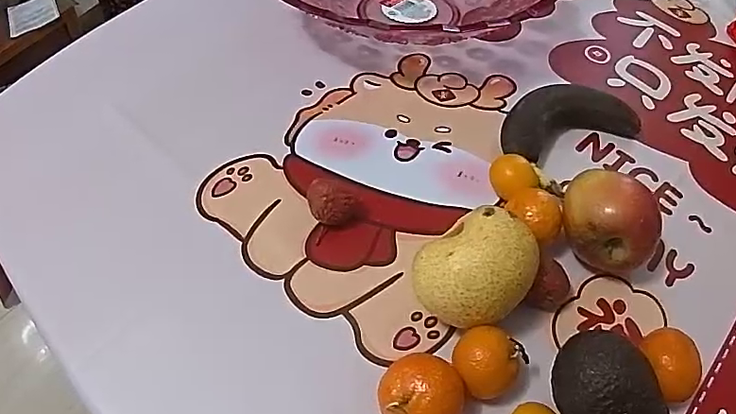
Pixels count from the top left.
Measure the width of the yellow pear near (477, 272) from the image. No need to be exact.
72 mm
Which of the dark avocado near (608, 396) and the red apple near (614, 225) is at the front, depth-wise?
The dark avocado
Say how far the yellow pear near (477, 272) is from the dark avocado near (608, 396). No need to be exact.
94 mm
